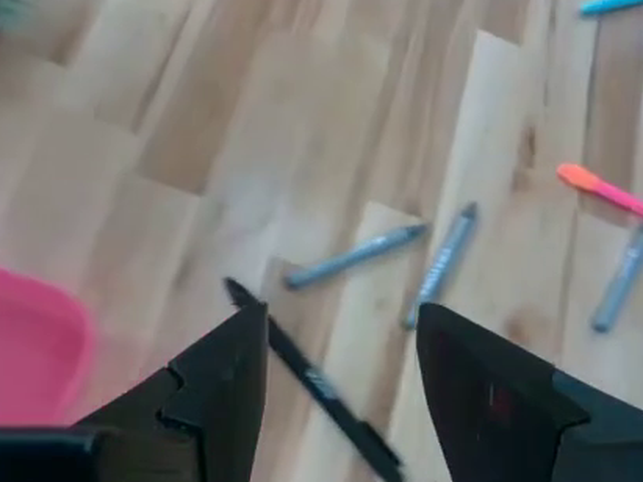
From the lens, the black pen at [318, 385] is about twenty-six centimetres away.
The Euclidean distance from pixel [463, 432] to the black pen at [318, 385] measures eighteen centimetres.
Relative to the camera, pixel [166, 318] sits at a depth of twenty-six centimetres.
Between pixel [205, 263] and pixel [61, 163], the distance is nine centimetres.
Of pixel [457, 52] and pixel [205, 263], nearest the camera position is pixel [205, 263].
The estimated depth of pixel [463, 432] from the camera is eight centimetres.
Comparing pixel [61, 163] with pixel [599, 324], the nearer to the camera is pixel [61, 163].
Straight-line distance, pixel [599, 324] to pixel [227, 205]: twenty-four centimetres.
